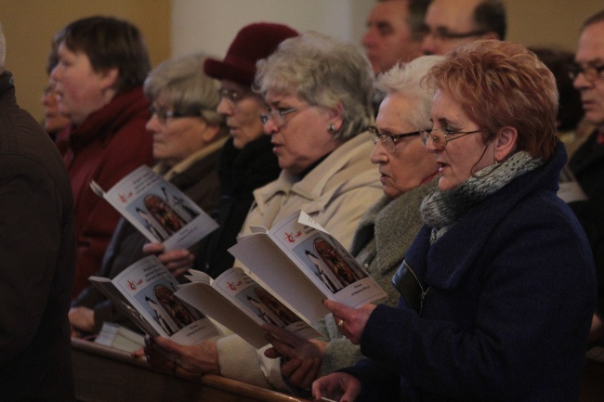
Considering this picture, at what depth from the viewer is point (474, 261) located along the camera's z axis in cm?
411

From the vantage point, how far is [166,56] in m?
14.3

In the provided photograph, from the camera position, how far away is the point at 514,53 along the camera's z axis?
4.26 meters

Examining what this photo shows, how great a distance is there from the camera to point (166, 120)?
8437 mm

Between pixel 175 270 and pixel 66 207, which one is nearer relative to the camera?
pixel 66 207

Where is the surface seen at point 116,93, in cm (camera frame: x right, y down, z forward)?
(-103, -60, 959)

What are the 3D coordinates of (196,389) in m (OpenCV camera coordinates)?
(-0.34, 0.60, 5.49)

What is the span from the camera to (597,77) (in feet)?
24.0

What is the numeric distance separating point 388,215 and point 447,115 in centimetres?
102

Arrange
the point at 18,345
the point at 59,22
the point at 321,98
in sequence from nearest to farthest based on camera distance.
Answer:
the point at 18,345 → the point at 321,98 → the point at 59,22

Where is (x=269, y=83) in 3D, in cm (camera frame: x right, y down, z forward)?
(-12, -46, 671)

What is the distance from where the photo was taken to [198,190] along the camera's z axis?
26.1ft

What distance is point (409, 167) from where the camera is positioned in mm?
5423

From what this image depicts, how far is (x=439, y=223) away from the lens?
431cm

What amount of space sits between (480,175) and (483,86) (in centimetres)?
22

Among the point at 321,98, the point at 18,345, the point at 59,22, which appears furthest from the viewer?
the point at 59,22

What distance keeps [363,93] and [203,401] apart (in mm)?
1776

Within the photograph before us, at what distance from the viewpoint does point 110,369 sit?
5.91 metres

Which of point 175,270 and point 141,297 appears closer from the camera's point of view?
point 141,297

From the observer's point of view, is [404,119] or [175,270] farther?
[175,270]

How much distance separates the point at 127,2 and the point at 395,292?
30.8 feet

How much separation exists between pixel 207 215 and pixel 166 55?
7746mm

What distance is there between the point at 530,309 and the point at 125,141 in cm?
547
